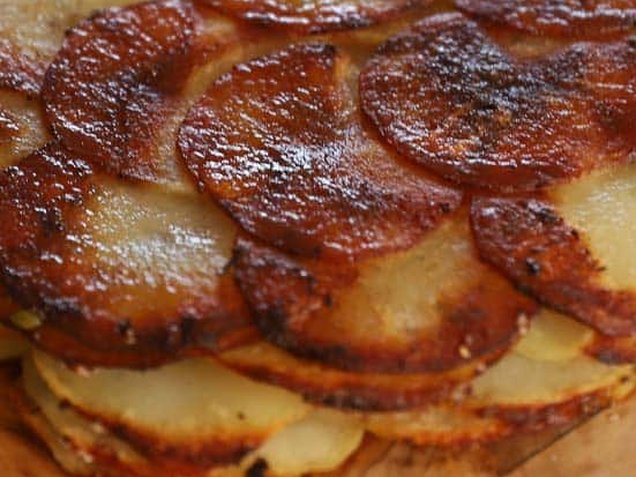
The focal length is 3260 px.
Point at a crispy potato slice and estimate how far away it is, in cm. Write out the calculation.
Location: (181, 475)
Opposite edges: (36, 433), (351, 454)
Size in pixels = √((351 − 36)² + (454 − 433)²) = 316 px
Actual size ≈ 4.8 cm
Depth = focal length × actual size / size in pixels = 3260 × 4.8 / 316 = 49.5 cm
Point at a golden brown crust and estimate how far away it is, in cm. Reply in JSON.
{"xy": [272, 61], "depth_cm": 52.7}
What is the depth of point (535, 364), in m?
0.500
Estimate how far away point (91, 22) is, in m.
0.536
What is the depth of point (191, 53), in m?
0.530
